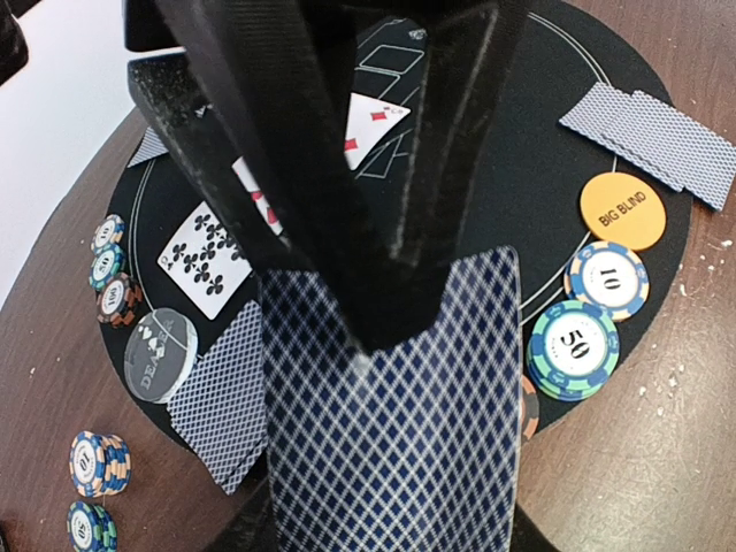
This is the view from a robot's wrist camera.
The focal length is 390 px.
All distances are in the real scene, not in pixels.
how far between pixel (x=675, y=312) and pixel (x=545, y=44)
Roughly is fine.
=> 223 millimeters
how far between pixel (x=662, y=100) and pixel (x=637, y=200)
Roughly is fine.
=> 102 millimeters
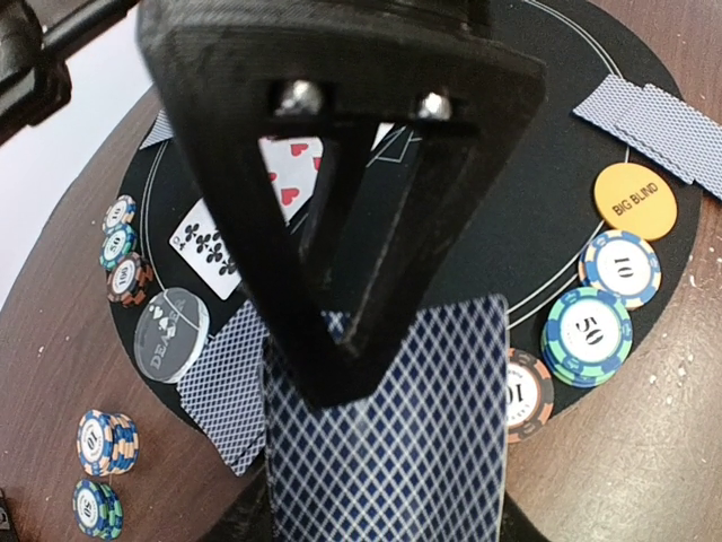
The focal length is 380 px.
how far between pixel (x=643, y=515) and pixel (x=89, y=276)
Roughly is fine.
=> 420 millimeters
how far between pixel (x=77, y=500) and pixel (x=641, y=522)
Roughly is fine.
=> 330 millimeters
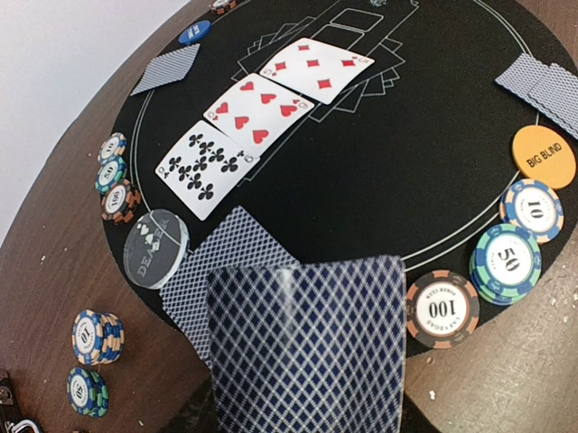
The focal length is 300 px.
how far between pixel (x=78, y=273) and pixel (x=436, y=365)
Roughly is fine.
=> 305 millimeters
how far between pixel (x=439, y=311) and pixel (x=520, y=257)
Roughly is fine.
=> 54 millimeters
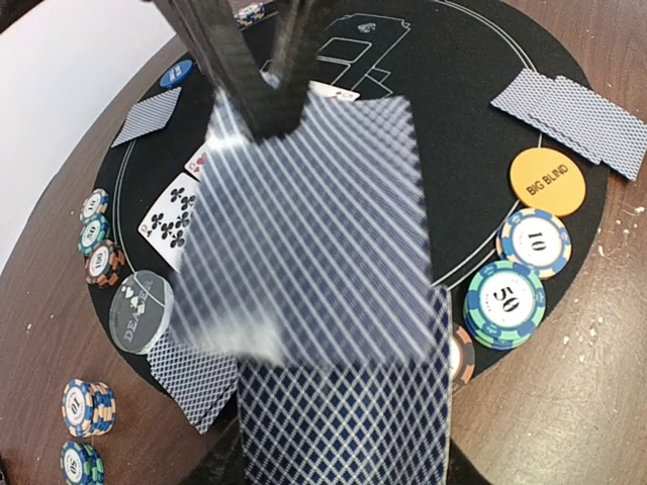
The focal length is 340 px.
how far between pixel (x=485, y=207) and pixel (x=200, y=96)
Roughly is fine.
=> 291 millimeters
how far between pixel (x=548, y=431) and pixel (x=361, y=392)
Roughly is fine.
=> 132 millimeters
